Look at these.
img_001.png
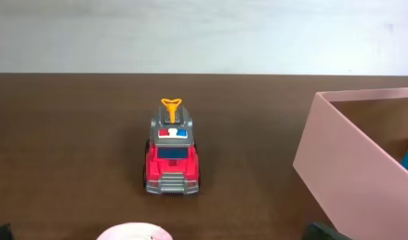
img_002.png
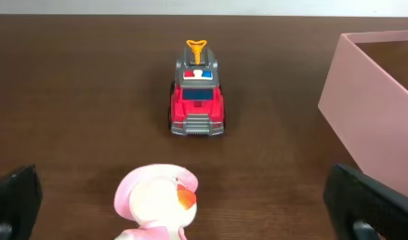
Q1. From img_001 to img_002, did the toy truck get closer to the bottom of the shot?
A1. No.

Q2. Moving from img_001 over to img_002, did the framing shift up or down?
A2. Down.

